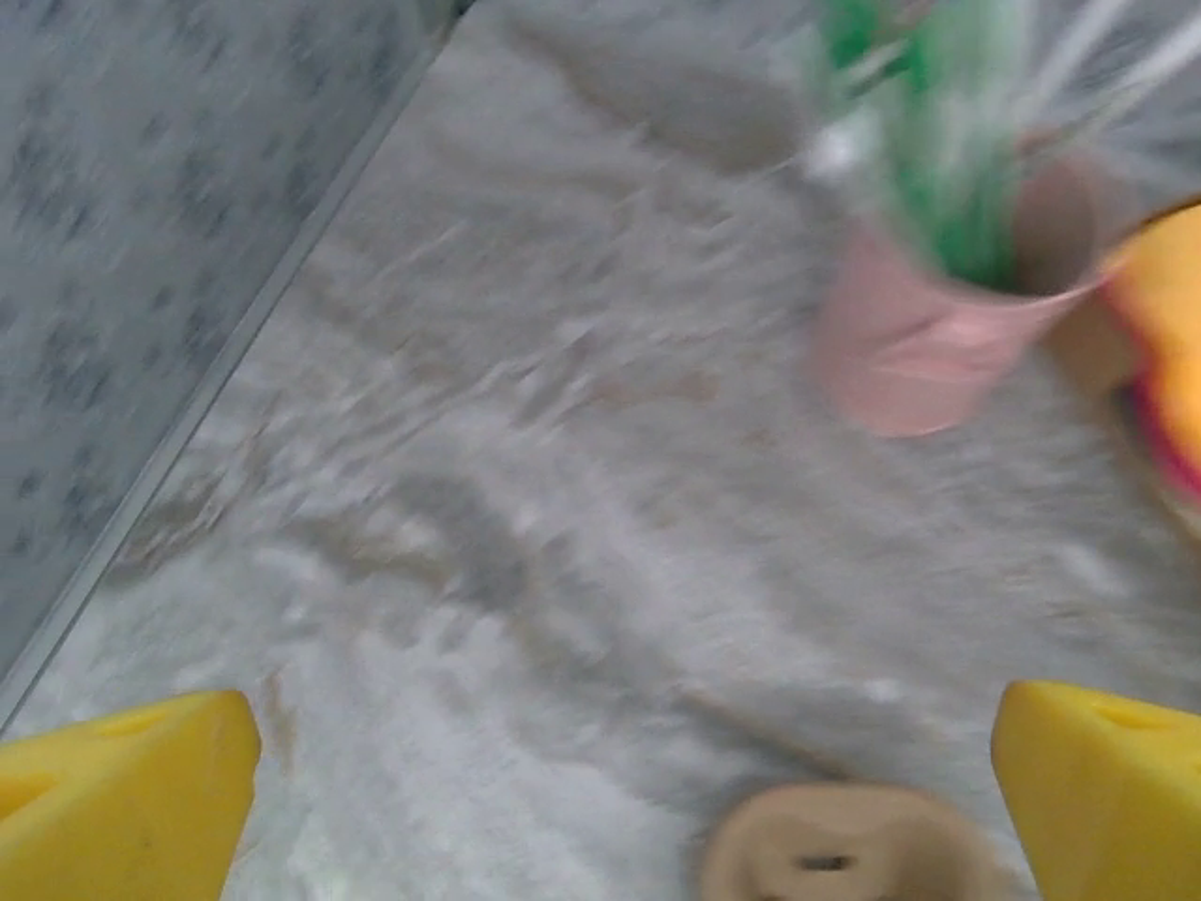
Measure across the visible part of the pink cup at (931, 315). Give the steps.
Physical size ≈ 12.6 cm
Endpoints: (813, 350), (1100, 267)
Apparent size = √((1100 - 813)² + (350 - 267)²) = 299 px
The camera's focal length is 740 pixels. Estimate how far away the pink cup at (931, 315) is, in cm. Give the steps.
Distance from the camera = focal length · physical size / apparent size = 740 · 12.6 / 299 = 31.2 cm
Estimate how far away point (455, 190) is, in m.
0.44
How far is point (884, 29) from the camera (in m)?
0.19
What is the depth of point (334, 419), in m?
0.38
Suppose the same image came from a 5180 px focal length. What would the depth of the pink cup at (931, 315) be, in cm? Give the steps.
Distance from the camera = focal length · physical size / apparent size = 5180 · 12.6 / 299 = 218.3 cm
